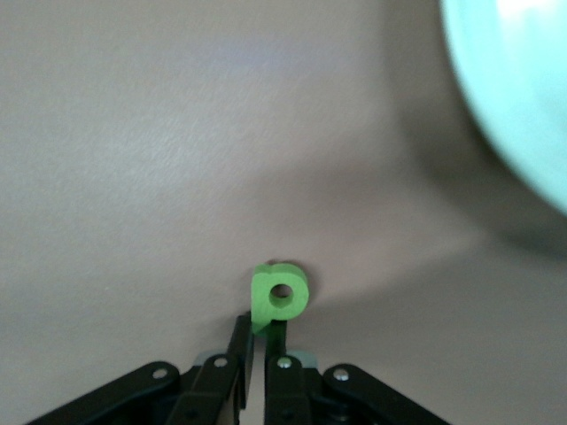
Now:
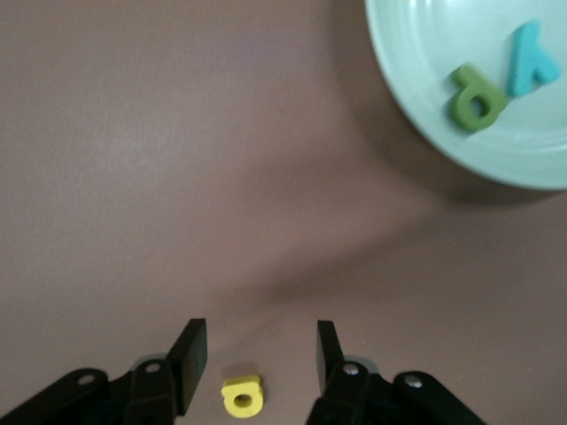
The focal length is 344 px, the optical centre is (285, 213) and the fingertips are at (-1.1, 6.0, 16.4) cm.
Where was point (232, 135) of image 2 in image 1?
[244, 146]
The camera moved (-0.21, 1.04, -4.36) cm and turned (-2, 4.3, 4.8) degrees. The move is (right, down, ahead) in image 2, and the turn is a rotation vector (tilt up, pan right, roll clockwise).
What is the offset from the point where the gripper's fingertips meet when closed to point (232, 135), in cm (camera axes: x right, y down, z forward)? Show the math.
In image 1: (244, 146)
Lens distortion: small
With the camera's turn undone = (244, 146) rotated by (2, -4.3, -4.8) degrees = (211, 137)
Shift in x = 211 - 232 = -21 px
Pixels from centre = 211 - 285 = -74 px
Depth = (focal length * move right - pixels from centre * move ahead) / shift = (344 * (-0.21) - (-74) * (-4.36)) / (-21) = (-72.24 - 322.64) / (-21) = -394.88 / (-21) = 18.8 cm
Right of the camera = (x - centre x) * depth / focal length = (232 - 285) * 18.8 / 344 = -2.9 cm
Down from the camera = (y - centre y) * depth / focal length = (135 - 213) * 18.8 / 344 = -4.3 cm
Offset = (right, down, depth) - fingertips = (-2.9, -4.3, 18.8) - (-1.1, 6.0, 16.4) = (-1.8, -10.3, 2.4) cm
Between the fingers? no
